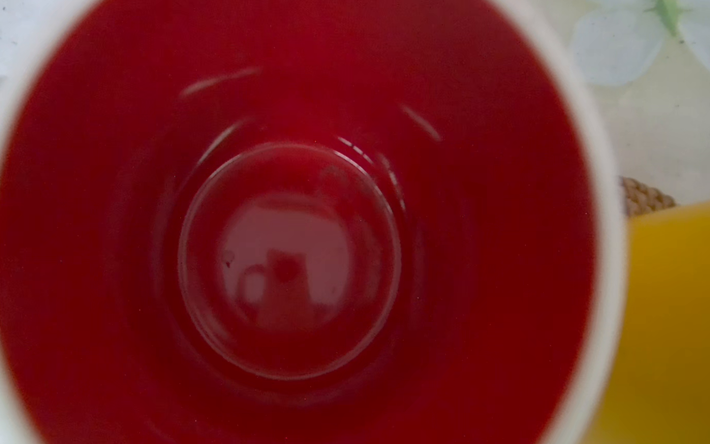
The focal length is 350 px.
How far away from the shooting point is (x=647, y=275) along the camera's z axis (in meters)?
0.094

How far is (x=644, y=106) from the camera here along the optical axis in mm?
170

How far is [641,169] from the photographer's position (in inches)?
6.47

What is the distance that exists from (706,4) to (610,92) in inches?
2.30

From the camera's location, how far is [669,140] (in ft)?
0.554

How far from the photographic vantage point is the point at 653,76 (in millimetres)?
173

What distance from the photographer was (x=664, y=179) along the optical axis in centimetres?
16.5

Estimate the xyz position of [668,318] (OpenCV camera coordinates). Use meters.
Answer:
(0.064, 0.019, 0.084)

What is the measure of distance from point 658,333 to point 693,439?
19mm

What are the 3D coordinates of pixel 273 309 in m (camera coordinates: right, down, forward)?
(-0.029, 0.029, 0.116)

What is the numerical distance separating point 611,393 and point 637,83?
0.429 feet

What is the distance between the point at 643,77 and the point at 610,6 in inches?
1.26

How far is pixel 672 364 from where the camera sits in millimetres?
81

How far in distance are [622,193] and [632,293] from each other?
76 mm

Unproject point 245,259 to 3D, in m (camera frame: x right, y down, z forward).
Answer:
(-0.039, 0.013, 0.116)

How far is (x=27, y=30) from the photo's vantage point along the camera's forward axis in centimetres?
12.5

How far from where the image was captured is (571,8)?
172 mm

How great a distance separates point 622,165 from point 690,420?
11.1 centimetres
